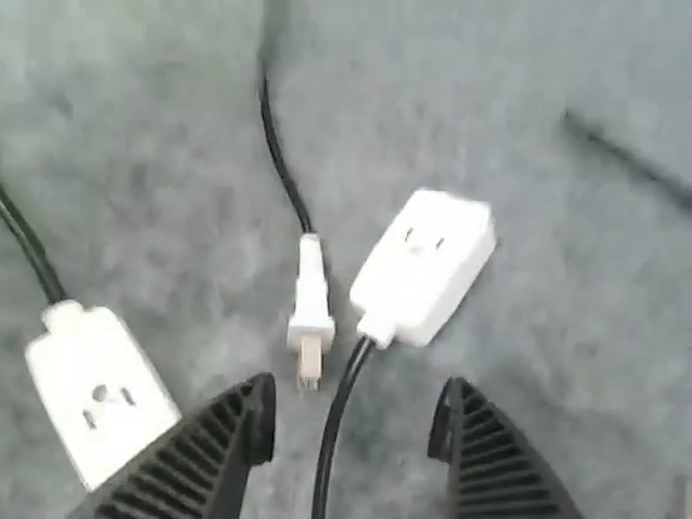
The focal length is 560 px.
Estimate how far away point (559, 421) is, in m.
0.20
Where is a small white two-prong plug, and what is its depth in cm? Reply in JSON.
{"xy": [310, 329], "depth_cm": 17.7}
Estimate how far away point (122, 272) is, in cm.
19.1
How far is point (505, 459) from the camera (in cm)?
10.1
